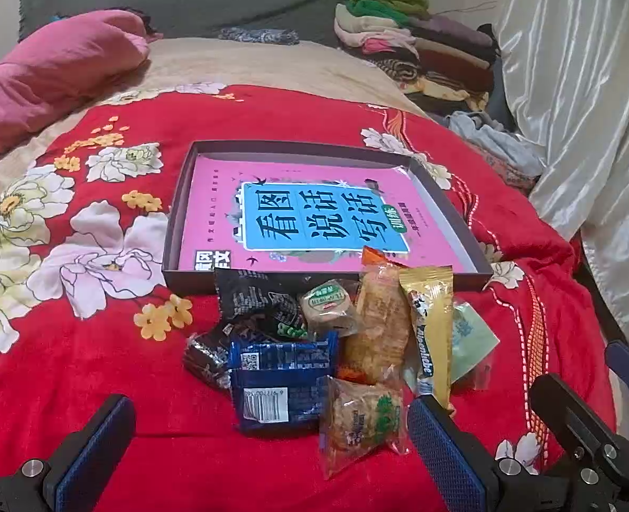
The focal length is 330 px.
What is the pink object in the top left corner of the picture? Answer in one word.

Pillow

Which is at less depth: the surface at (83, 420) or the pink book at (318, 216)? Answer in JSON.

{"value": "surface at (83, 420)"}

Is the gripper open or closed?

The gripper is open.

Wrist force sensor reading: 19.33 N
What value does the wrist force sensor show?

The wrist force sensor shows 19.33 N.

Guess how far the red flowered blanket at (154, 496) is from the lens. Measure in centimeters. Answer in JSON.

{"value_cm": 13.5}

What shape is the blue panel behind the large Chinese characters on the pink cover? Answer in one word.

Rectangle

